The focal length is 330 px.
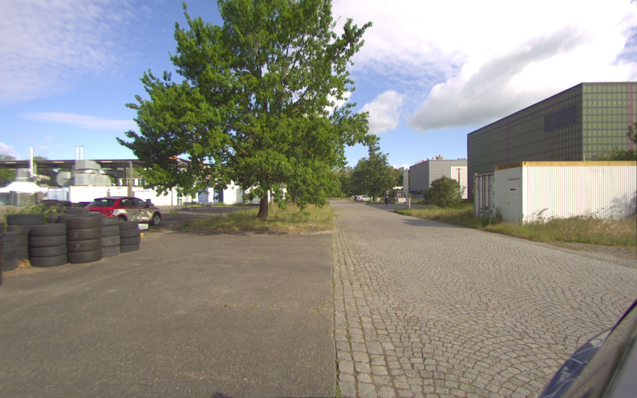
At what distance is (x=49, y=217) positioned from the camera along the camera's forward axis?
8.71 m

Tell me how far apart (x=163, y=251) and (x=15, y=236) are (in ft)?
9.85

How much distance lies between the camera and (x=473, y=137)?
4842 centimetres

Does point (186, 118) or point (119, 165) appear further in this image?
point (119, 165)

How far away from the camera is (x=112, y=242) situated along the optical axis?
8381mm

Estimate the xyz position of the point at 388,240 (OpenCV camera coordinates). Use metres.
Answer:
(2.49, 1.47, 11.05)

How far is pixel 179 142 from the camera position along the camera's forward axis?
1309 centimetres

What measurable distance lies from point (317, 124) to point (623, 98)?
29912 mm

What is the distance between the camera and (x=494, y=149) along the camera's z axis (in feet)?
139

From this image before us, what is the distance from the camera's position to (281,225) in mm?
14289

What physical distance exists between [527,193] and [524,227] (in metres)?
2.59

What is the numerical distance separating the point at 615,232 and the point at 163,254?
13.5 metres

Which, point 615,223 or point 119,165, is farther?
point 119,165

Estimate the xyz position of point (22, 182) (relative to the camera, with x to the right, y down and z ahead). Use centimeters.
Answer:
(-4442, -183, 5018)

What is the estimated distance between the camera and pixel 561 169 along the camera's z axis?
1372 cm

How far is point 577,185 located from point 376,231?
8.49 m

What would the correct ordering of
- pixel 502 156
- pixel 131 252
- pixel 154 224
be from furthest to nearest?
1. pixel 502 156
2. pixel 154 224
3. pixel 131 252

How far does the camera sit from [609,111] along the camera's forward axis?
2706 centimetres

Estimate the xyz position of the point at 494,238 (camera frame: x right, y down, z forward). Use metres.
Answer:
(6.04, 1.39, 11.01)

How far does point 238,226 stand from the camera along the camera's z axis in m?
14.3

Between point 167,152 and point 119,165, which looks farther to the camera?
point 119,165

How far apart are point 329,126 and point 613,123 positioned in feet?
89.8

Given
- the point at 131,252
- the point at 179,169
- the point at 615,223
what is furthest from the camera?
the point at 179,169
